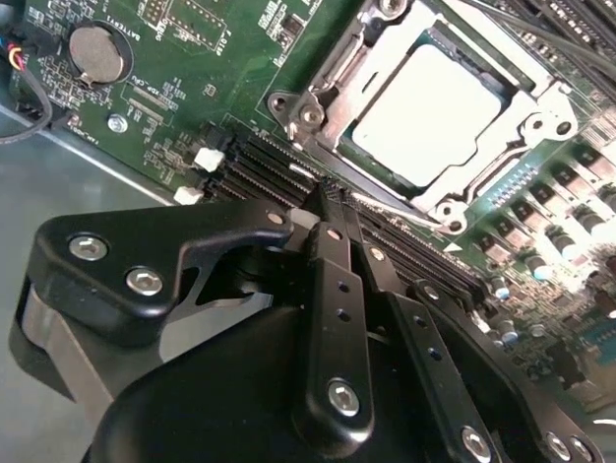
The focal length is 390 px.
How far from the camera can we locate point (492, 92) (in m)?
0.137

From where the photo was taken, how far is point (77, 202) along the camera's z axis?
161 mm

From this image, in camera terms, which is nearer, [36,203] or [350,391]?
[350,391]

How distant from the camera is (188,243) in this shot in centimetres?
8.5

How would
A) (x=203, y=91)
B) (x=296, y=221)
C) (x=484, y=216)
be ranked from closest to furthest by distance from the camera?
(x=296, y=221)
(x=203, y=91)
(x=484, y=216)

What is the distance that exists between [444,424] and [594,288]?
170mm

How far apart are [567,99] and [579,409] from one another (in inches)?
6.21

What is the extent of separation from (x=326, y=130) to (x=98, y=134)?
0.098 meters

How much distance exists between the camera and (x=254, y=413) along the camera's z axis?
6.1cm

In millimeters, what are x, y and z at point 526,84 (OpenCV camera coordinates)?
(79, -53, 141)

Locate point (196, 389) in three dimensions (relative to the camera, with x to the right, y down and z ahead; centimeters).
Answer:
(-1.7, 2.5, 6.1)

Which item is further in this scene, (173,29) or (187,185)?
(187,185)

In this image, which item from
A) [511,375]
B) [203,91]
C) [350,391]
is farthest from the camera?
[203,91]

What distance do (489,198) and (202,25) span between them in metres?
0.134

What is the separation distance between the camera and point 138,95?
0.507 ft

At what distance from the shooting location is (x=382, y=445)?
0.214 feet

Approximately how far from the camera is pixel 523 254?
0.598ft

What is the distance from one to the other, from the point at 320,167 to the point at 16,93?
129 mm

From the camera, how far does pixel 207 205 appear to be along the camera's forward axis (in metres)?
0.101

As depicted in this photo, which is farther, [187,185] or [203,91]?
[187,185]

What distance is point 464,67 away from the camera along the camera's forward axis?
0.439 feet

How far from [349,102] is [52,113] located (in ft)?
0.394

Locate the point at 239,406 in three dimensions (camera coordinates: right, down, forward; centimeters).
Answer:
(-1.1, 2.8, 6.1)
